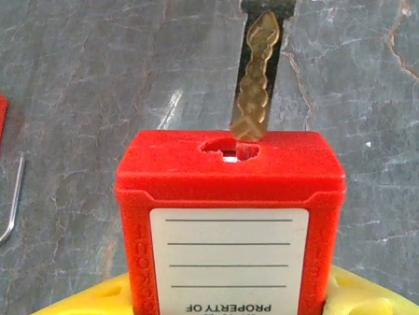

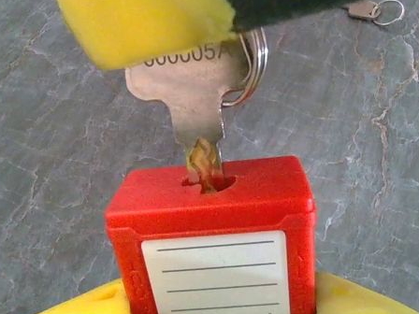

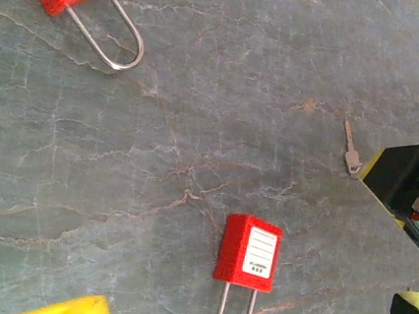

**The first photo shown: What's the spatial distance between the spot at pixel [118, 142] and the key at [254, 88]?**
Roughly 6.9 inches.

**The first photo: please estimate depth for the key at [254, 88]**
Roughly 2.6 inches.

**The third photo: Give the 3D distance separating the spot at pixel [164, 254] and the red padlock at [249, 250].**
My estimate is 2.2 inches.

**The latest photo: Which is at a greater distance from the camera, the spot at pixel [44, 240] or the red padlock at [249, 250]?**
The red padlock at [249, 250], it's more distant.

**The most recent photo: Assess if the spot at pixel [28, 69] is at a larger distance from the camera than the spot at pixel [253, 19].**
no

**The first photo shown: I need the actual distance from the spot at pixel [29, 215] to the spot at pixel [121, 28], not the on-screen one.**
The distance is about 5.6 inches.

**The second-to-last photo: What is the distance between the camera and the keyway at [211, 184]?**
I'd say 2.9 inches.

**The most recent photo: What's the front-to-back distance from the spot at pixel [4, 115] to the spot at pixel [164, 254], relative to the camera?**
I'd say 1.8 inches.

